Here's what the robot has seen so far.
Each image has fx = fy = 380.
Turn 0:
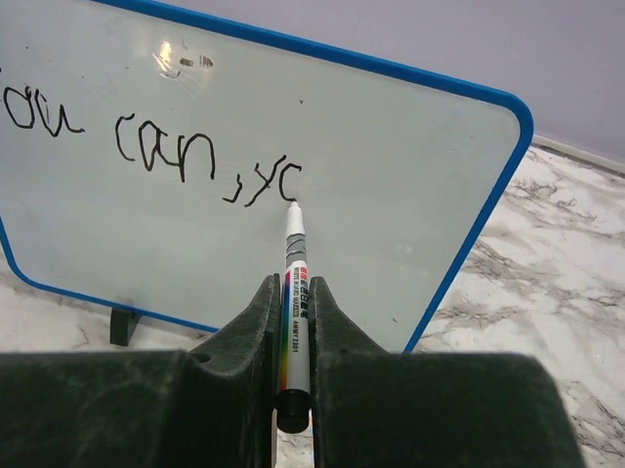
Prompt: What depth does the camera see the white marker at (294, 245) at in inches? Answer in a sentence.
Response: That's 6.6 inches.

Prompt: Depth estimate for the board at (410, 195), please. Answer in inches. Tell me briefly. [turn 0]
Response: Estimated at 8.0 inches.

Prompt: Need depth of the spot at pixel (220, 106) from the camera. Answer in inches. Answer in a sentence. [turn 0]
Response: I'd estimate 7.5 inches.

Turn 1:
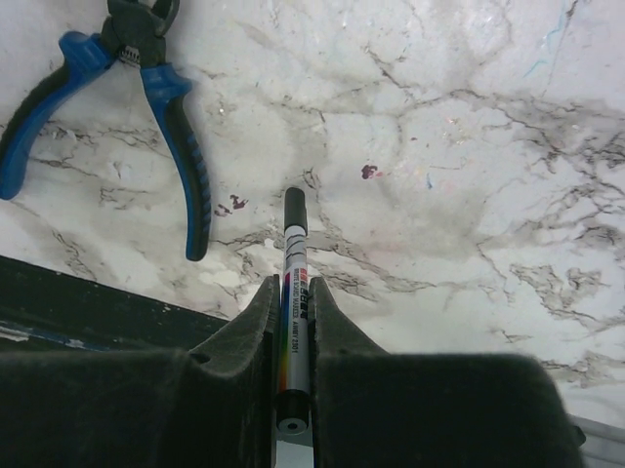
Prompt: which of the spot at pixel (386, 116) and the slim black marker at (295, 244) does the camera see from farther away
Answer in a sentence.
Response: That's the spot at pixel (386, 116).

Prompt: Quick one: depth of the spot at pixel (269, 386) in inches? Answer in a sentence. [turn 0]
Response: The spot at pixel (269, 386) sits about 3.4 inches away.

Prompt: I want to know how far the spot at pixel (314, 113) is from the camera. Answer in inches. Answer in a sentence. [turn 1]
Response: The camera is 8.0 inches from the spot at pixel (314, 113).

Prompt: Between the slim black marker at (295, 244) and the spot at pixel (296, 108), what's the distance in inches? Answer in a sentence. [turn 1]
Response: I get 3.0 inches.

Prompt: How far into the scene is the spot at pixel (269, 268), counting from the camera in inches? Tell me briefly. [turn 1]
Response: Looks like 10.0 inches.

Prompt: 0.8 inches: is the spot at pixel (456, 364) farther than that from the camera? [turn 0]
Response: yep

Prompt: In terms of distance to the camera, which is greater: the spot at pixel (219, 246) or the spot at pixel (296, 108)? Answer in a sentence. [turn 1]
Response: That would be the spot at pixel (219, 246).

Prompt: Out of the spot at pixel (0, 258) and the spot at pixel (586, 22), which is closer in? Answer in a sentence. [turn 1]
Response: Pretty sure it's the spot at pixel (586, 22).

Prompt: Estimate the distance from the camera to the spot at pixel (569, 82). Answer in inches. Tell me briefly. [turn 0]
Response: Depth: 19.7 inches.

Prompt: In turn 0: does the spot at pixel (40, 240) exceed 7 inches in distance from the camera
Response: yep

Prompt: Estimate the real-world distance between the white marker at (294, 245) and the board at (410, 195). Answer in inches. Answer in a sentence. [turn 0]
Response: That's roughly 2.9 inches.

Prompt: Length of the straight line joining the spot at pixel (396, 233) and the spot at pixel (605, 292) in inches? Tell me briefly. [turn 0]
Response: Roughly 12.6 inches.

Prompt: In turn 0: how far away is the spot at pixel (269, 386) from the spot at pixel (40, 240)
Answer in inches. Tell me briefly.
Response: roughly 9.9 inches

